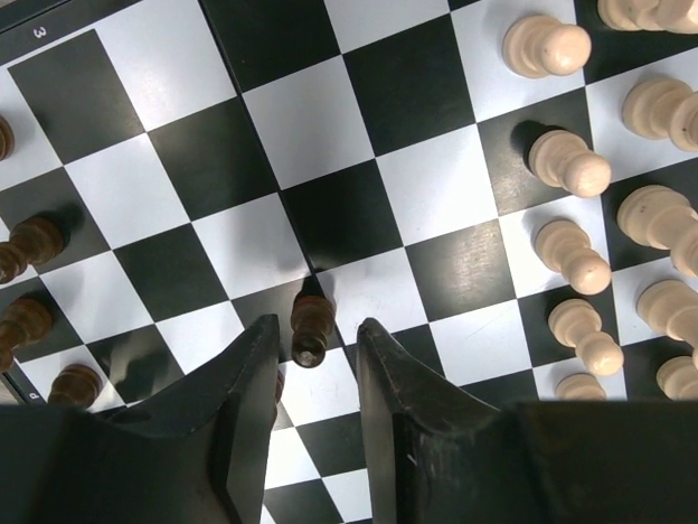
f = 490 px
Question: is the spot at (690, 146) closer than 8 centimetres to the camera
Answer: No.

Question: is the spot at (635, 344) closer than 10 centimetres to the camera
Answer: No.

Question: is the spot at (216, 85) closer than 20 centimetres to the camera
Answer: Yes.

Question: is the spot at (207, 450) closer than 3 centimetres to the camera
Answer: No.

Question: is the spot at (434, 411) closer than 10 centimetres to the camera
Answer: Yes.

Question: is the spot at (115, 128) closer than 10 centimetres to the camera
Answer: No.

